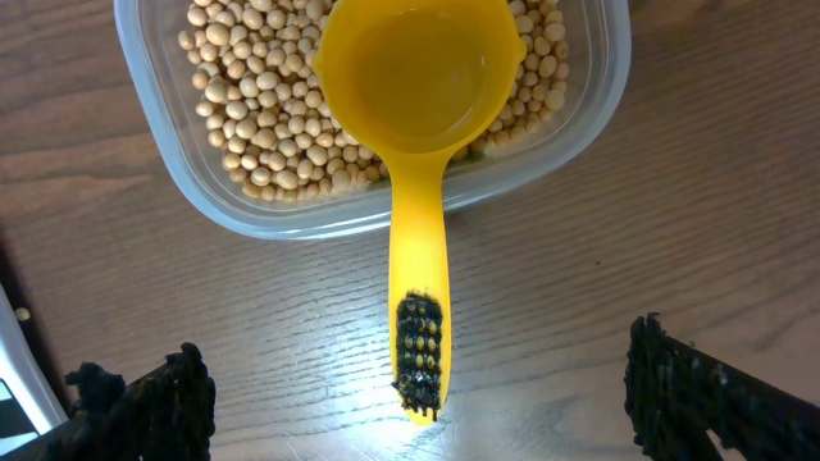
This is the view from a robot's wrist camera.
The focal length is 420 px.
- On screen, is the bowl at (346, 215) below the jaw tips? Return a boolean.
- False.
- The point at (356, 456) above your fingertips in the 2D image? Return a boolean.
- False.
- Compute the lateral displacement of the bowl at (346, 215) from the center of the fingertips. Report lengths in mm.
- Just about 22 millimetres left.
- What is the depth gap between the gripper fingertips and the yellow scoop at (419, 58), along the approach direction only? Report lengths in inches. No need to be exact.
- The yellow scoop at (419, 58): 3 inches.
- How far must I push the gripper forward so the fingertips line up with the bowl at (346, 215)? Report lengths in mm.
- It's 65 millimetres.
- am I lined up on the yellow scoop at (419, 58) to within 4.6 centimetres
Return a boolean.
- false
